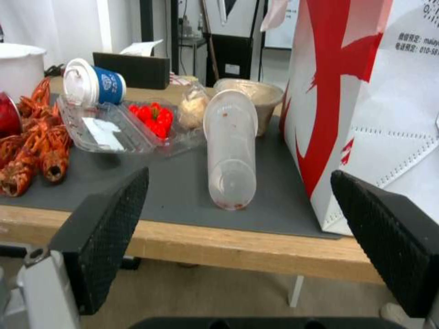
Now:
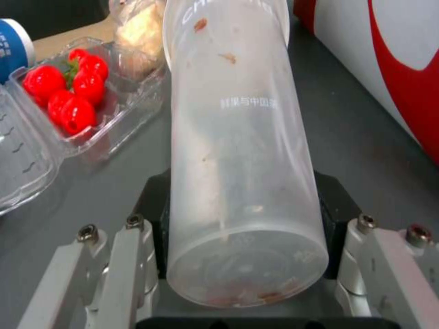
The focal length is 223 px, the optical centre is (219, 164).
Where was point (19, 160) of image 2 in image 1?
[134, 140]
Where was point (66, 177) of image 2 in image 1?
[148, 157]
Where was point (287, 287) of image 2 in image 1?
[238, 203]
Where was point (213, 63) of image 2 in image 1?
[229, 127]
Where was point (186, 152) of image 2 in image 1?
[215, 149]
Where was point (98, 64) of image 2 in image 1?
[168, 114]
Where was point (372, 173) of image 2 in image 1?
[284, 194]
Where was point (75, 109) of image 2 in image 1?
[158, 129]
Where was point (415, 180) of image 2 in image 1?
[298, 200]
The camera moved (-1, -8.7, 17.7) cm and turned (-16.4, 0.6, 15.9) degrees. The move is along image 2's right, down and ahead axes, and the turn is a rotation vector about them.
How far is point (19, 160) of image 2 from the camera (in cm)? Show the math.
Match in image 1: (134, 140)
Lens distortion: small, but non-square pixels can throw off triangulation
Estimated depth ≈ 16.5 cm
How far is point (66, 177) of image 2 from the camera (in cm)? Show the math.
Match in image 1: (148, 157)
Lens distortion: small
With the camera's turn undone = (148, 157) rotated by (16.4, -0.6, -15.9) degrees = (134, 113)
Parallax in x = 134 - 66 = 68 px
Pixels from centre = 134 - 219 = -85 px
Depth = (focal length * move right - pixels from centre * move ahead) / parallax = (223 * (-1) - (-85) * 17.7) / 68 = (-223 - (-1504.5)) / 68 = 1281.5 / 68 = 18.8 cm
